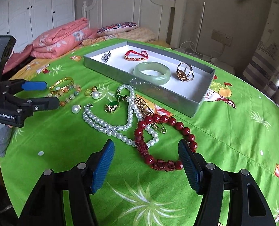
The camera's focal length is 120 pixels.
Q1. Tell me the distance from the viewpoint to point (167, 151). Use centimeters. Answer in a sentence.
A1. The z-distance from the camera to point (167, 151) is 14.6 cm.

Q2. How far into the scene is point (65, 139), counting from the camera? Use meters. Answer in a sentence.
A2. The camera sees point (65, 139) at a depth of 0.151 m.

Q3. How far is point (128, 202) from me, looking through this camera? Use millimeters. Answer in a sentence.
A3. The depth of point (128, 202) is 103 mm.

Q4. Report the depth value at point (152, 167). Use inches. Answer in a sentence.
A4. The camera sees point (152, 167) at a depth of 5.0 in.

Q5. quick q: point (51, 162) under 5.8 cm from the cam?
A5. No.

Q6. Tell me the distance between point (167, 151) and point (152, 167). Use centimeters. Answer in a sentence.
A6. The distance of point (167, 151) from point (152, 167) is about 3.0 cm.

